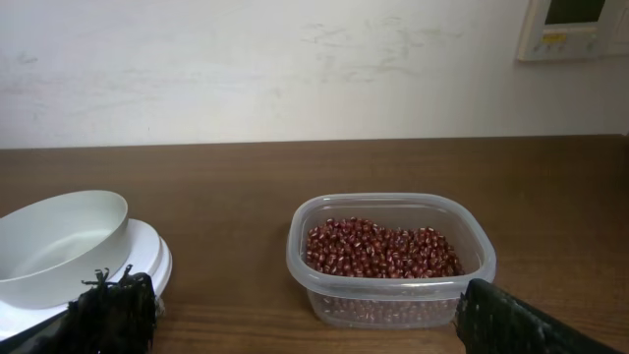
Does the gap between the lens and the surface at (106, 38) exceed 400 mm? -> Yes
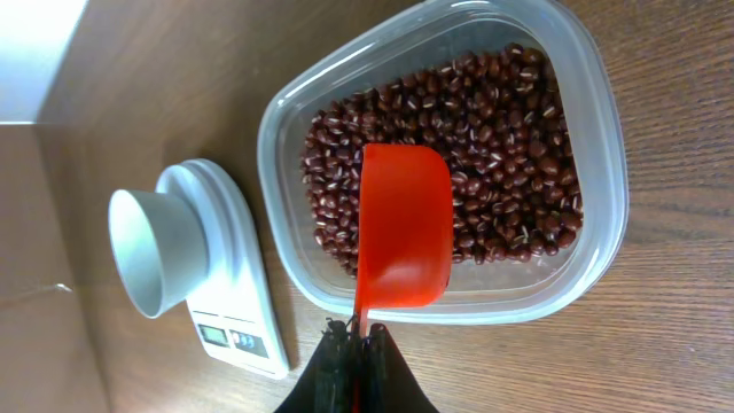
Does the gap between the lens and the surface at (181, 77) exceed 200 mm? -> Yes
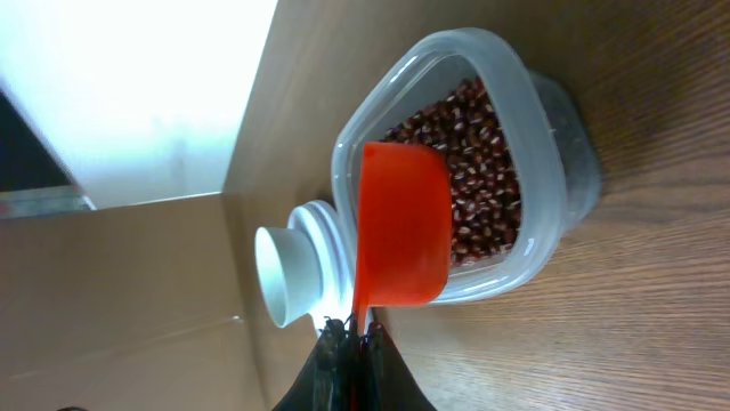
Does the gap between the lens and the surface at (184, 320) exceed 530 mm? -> Yes
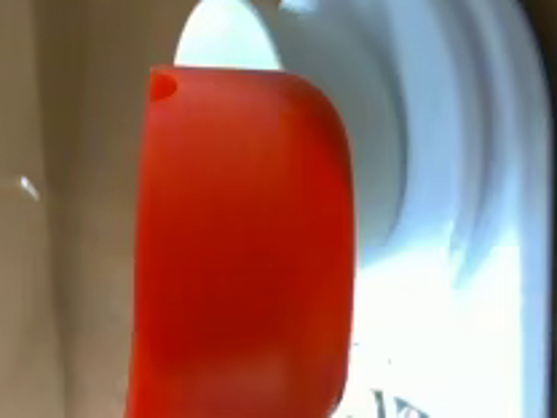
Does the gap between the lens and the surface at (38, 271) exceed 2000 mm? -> No
